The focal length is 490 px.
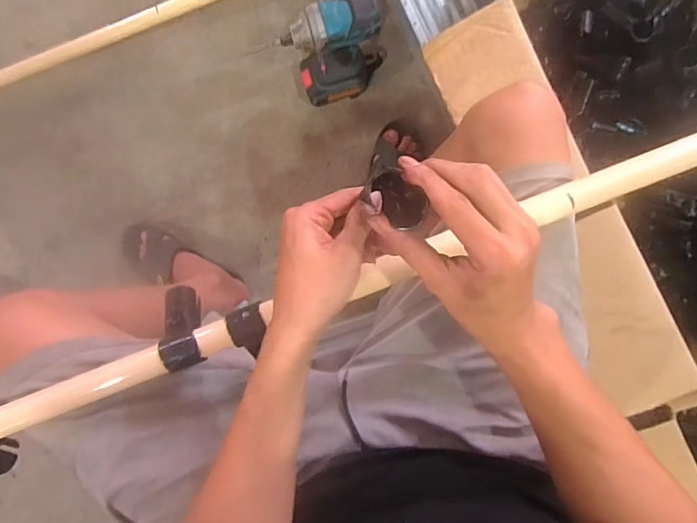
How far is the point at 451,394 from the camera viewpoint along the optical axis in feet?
1.528

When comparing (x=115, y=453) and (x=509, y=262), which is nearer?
(x=509, y=262)

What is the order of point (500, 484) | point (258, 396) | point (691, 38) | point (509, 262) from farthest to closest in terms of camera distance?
point (691, 38), point (500, 484), point (258, 396), point (509, 262)

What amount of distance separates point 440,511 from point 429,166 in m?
0.248

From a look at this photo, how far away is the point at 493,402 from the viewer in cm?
45.2

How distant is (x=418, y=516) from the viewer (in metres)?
0.356

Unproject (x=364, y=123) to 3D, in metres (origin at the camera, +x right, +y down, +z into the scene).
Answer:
(0.029, -0.262, 0.922)

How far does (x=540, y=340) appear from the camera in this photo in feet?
1.137

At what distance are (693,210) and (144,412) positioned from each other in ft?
2.610

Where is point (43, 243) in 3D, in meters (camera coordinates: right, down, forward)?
(-0.584, -0.035, 0.920)

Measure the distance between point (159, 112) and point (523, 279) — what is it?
2.725 ft

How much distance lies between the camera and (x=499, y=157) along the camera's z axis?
1.470 feet

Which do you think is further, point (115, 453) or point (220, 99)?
point (220, 99)

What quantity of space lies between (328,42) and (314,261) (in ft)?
1.562

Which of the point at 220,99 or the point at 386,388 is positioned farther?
the point at 220,99

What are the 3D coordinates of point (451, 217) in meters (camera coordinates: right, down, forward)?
(0.063, -0.027, 0.302)

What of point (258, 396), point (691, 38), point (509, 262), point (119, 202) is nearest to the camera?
point (509, 262)

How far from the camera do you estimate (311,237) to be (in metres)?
0.354

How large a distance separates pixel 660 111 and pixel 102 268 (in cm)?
97.0

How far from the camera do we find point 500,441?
43.8 cm

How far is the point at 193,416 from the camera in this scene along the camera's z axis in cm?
45.3

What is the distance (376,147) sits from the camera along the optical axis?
0.905 m

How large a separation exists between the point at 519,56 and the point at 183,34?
640mm
